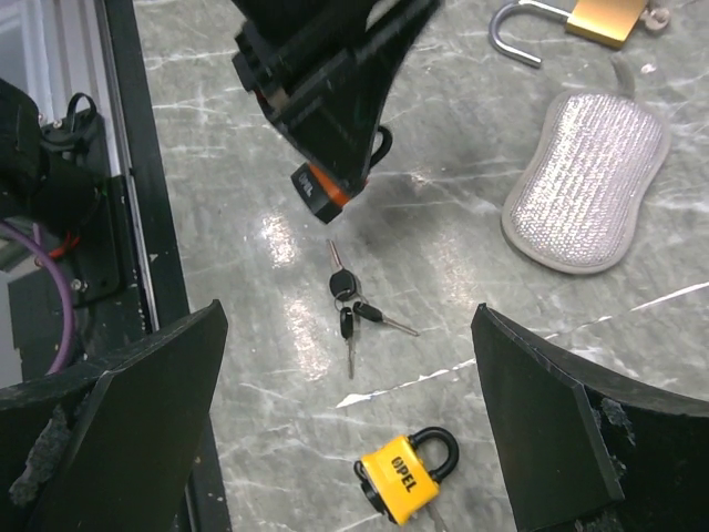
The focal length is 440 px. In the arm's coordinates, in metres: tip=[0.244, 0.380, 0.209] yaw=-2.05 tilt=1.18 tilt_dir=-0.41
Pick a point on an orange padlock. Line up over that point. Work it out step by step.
Orange padlock: pixel (319, 191)
Going straight down, the gripper lands at: (400, 361)
Gap right in the picture: about -0.042 m
Gap up in the picture: about 0.101 m
Picture right, in the arm's axes = (cos(yaw), sin(yaw)) = (cos(-2.05), sin(-2.05)) = (-0.461, -0.887)
Picture up, in the arm's axes = (-sin(yaw), cos(yaw)) = (0.887, -0.461)
Move = gap right * picture right + gap up * picture up = -0.042 * (-0.461, -0.887) + 0.101 * (0.887, -0.461) = (0.109, -0.009) m
New position = tip + move = (0.244, 0.380) + (0.109, -0.009) = (0.353, 0.371) m
Length of the move = sqrt(0.109^2 + (-0.009)^2) = 0.109 m
Lined up before moving (within 0.02 m)? 0.109 >= 0.02, so no
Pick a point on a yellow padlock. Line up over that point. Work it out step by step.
Yellow padlock: pixel (404, 474)
Going straight down, the gripper lands at: (400, 361)
Gap right in the picture: about 0.004 m
Gap up in the picture: about -0.076 m
Picture right, in the arm's axes = (cos(yaw), sin(yaw)) = (cos(-2.05), sin(-2.05)) = (-0.461, -0.887)
Picture up, in the arm's axes = (-sin(yaw), cos(yaw)) = (0.887, -0.461)
Move = gap right * picture right + gap up * picture up = 0.004 * (-0.461, -0.887) + (-0.076) * (0.887, -0.461) = (-0.069, 0.031) m
New position = tip + move = (0.244, 0.380) + (-0.069, 0.031) = (0.175, 0.411) m
Length of the move = sqrt((-0.069)^2 + 0.031^2) = 0.076 m
Lined up before moving (within 0.02 m)? 0.076 >= 0.02, so no
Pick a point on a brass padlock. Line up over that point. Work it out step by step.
Brass padlock: pixel (604, 17)
Going straight down, the gripper lands at: (400, 361)
Gap right in the picture: about 0.180 m
Gap up in the picture: about 0.281 m
Picture right, in the arm's axes = (cos(yaw), sin(yaw)) = (cos(-2.05), sin(-2.05)) = (-0.461, -0.887)
Picture up, in the arm's axes = (-sin(yaw), cos(yaw)) = (0.887, -0.461)
Move = gap right * picture right + gap up * picture up = 0.180 * (-0.461, -0.887) + 0.281 * (0.887, -0.461) = (0.166, -0.289) m
New position = tip + move = (0.244, 0.380) + (0.166, -0.289) = (0.410, 0.091) m
Length of the move = sqrt(0.166^2 + (-0.289)^2) = 0.333 m
Lined up before moving (within 0.02 m)? 0.333 >= 0.02, so no
